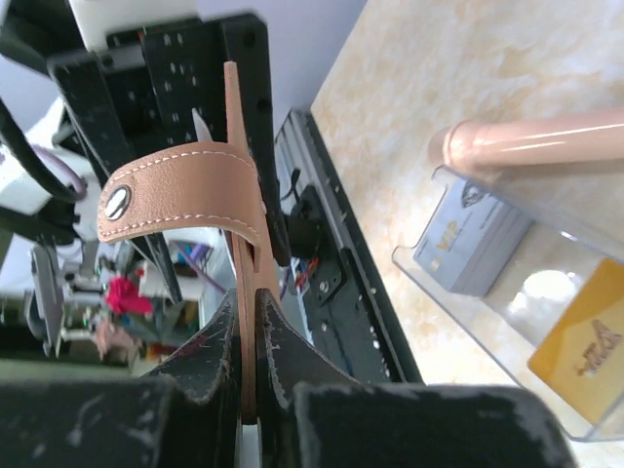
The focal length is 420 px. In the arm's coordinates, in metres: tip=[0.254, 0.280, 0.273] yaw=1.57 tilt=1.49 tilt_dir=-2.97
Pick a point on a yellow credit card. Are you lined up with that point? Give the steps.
Yellow credit card: pixel (611, 331)
Where the gripper would land, going straight down: (602, 357)
Offset right in the picture ≈ 0.009 m
Offset up in the picture ≈ 0.012 m
Picture right, in the arm's axes = (cos(yaw), sin(yaw)) = (cos(1.57), sin(1.57)) = (0.001, 1.000)
Picture up, in the arm's axes = (-sin(yaw), cos(yaw)) = (-1.000, 0.001)
Move = offset right × picture right + offset up × picture up = 0.009 × (0.001, 1.000) + 0.012 × (-1.000, 0.001) = (-0.012, 0.009) m
Target = tip + move = (0.254, 0.280) + (-0.012, 0.009) = (0.242, 0.289) m
Length of the move = √((-0.012)² + 0.009²) = 0.015 m
Lined up (within 0.02 m)? 0.015 < 0.02, so yes
